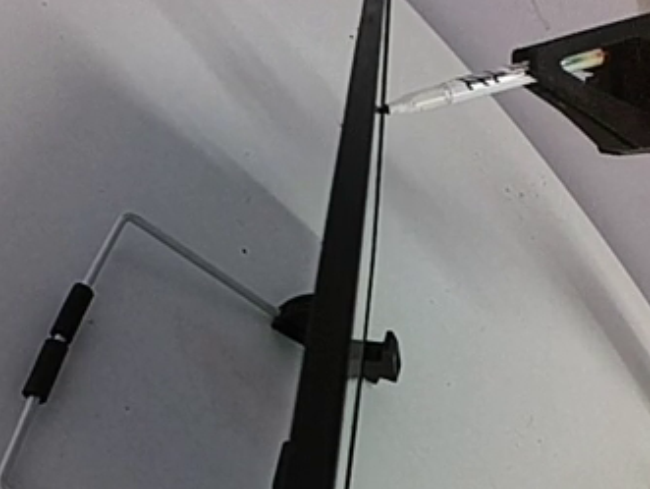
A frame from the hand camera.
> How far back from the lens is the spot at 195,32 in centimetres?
47.9 cm
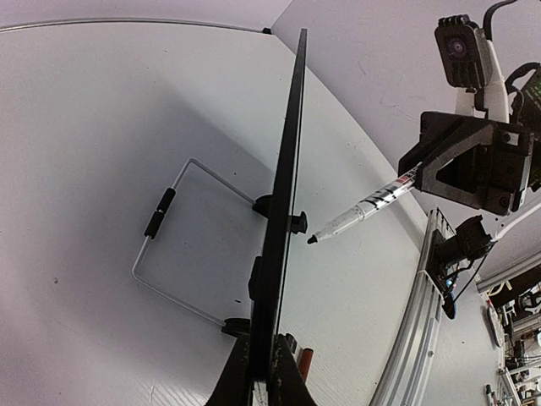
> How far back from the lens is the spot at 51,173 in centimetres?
22.5 cm
